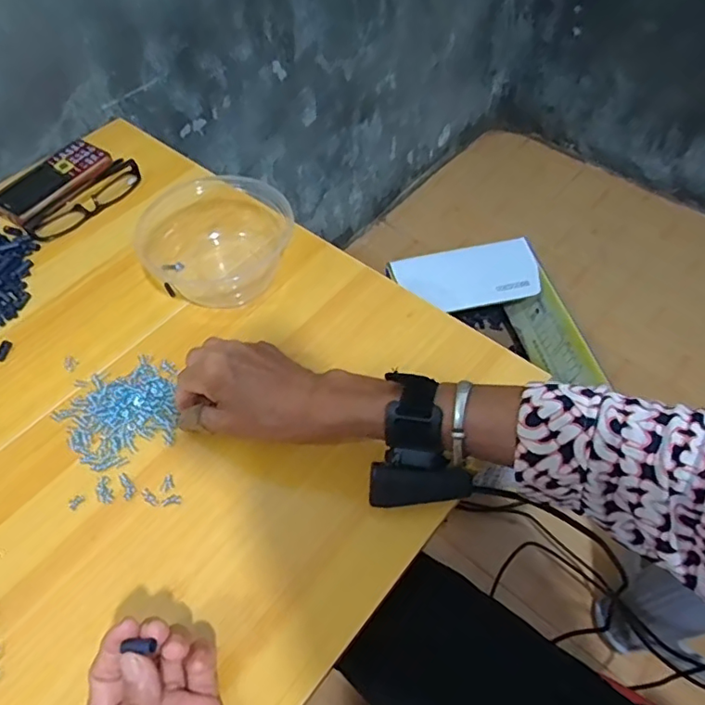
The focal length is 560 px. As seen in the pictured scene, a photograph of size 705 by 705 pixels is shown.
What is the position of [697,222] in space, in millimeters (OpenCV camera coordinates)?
(770, -291, 1255)

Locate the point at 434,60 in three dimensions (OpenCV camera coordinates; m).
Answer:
(0.167, -0.592, 1.140)

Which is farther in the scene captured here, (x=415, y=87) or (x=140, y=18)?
(x=415, y=87)

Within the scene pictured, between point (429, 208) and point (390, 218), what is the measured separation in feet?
0.358

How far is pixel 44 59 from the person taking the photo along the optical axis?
1.995ft

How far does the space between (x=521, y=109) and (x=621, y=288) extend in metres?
0.562

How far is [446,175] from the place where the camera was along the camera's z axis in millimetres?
1453

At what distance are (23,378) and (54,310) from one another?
7.4cm

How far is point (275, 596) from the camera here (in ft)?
1.216

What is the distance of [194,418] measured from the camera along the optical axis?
42.0cm

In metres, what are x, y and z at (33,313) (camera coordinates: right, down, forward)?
(-0.292, -0.036, 0.515)

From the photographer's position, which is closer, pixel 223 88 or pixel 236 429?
pixel 236 429

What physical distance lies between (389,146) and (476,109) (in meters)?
0.371

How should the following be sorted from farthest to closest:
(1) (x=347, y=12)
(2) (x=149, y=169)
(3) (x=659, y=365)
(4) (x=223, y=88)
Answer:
(3) (x=659, y=365) > (1) (x=347, y=12) > (4) (x=223, y=88) > (2) (x=149, y=169)

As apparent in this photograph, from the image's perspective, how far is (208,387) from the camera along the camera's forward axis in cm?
38.8

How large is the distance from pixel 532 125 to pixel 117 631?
1493 millimetres

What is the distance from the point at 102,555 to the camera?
39.4 centimetres

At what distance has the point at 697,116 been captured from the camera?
114.4cm

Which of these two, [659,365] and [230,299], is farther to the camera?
[659,365]

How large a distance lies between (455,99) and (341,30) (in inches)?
19.39

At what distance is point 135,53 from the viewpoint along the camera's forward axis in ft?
2.233

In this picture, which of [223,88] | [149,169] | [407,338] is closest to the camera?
[407,338]

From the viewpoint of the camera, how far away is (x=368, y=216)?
50.65 inches
